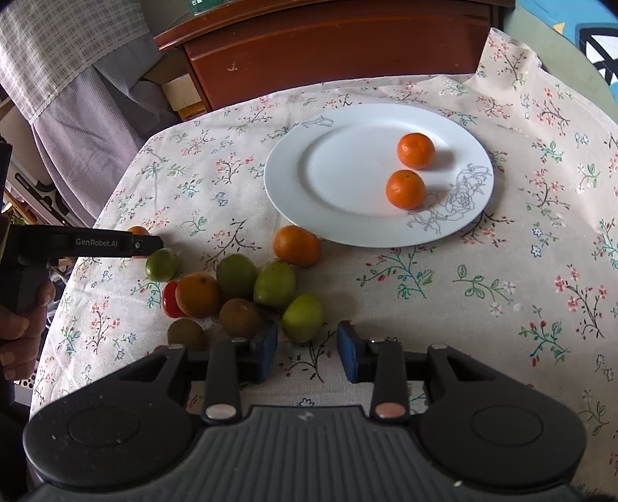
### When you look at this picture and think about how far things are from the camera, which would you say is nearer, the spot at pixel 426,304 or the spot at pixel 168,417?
The spot at pixel 168,417

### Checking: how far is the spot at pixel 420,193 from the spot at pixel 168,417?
7.7 in

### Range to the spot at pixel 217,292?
7.6 in

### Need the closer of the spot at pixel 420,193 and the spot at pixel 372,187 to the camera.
The spot at pixel 420,193

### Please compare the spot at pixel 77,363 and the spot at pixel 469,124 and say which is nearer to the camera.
The spot at pixel 77,363

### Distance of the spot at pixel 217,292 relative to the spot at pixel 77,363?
7.0 in

